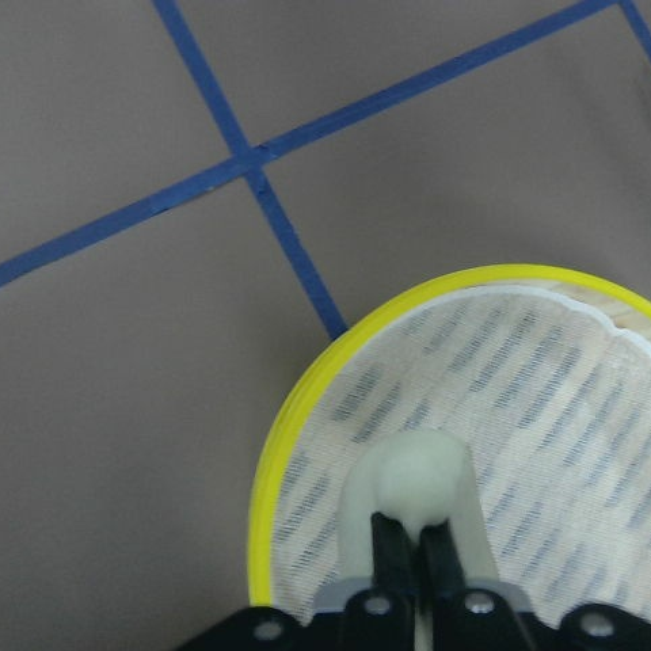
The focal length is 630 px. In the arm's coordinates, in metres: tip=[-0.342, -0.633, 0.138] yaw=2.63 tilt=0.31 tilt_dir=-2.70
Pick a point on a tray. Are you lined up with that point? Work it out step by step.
Tray: at (286, 421)
Where the gripper would land: (342, 500)
Error right in the picture ≈ -0.027 m
Error up in the picture ≈ 0.033 m
Picture right, in the arm's axes = (cos(yaw), sin(yaw)) = (cos(2.63), sin(2.63)) = (-0.872, 0.490)
Picture up, in the arm's axes = (-sin(yaw), cos(yaw)) = (-0.490, -0.872)
Move = error right × picture right + error up × picture up = -0.027 × (-0.872, 0.490) + 0.033 × (-0.490, -0.872) = (0.007, -0.042) m
New position = tip + move = (-0.342, -0.633) + (0.007, -0.042) = (-0.335, -0.675) m
Distance to move = √(0.007² + (-0.042)²) = 0.043 m
Lined up (within 0.02 m)? 0.043 ≥ 0.02, so no
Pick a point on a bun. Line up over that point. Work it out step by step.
Bun: at (414, 478)
Where the gripper would land: (342, 500)
Error right in the picture ≈ -0.002 m
Error up in the picture ≈ 0.020 m
Picture right, in the arm's axes = (cos(yaw), sin(yaw)) = (cos(2.63), sin(2.63)) = (-0.872, 0.490)
Picture up, in the arm's axes = (-sin(yaw), cos(yaw)) = (-0.490, -0.872)
Move = error right × picture right + error up × picture up = -0.002 × (-0.872, 0.490) + 0.020 × (-0.490, -0.872) = (-0.008, -0.018) m
New position = tip + move = (-0.342, -0.633) + (-0.008, -0.018) = (-0.350, -0.651) m
Distance to move = √((-0.008)² + (-0.018)²) = 0.01970 m
Lined up before moving (within 0.02 m)? 0.01970 < 0.02, so yes
